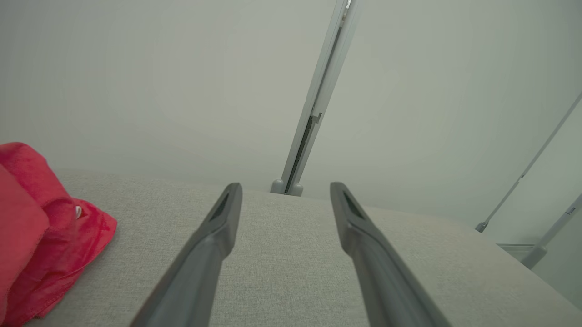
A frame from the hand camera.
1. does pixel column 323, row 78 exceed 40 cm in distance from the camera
Yes
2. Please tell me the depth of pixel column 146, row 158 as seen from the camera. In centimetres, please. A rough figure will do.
Somewhere near 67 cm.
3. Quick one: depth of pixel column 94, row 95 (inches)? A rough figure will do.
It's 22 in away.
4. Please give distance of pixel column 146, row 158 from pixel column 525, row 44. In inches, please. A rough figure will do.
Estimated: 51 in.
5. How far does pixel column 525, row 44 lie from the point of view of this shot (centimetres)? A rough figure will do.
Close to 71 cm.
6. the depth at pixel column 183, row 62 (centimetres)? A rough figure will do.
58 cm or so.
